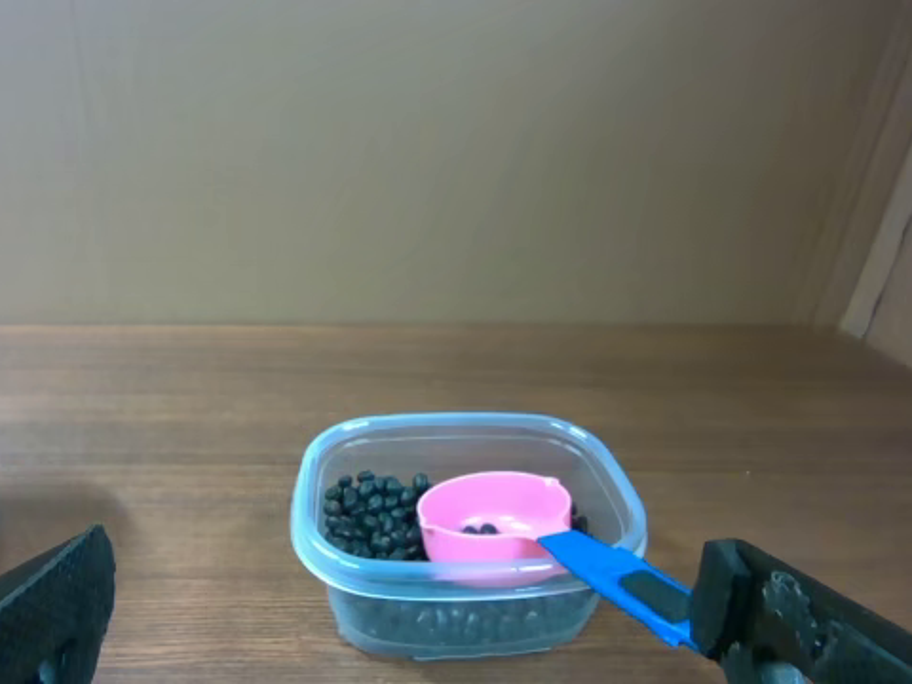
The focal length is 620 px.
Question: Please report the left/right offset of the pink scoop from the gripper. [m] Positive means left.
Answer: -0.054

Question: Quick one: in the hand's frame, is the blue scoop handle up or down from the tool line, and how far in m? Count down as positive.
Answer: 0.097

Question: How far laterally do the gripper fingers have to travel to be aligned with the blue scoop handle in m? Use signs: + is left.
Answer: -0.080

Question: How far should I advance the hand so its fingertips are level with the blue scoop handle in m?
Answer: 0.087

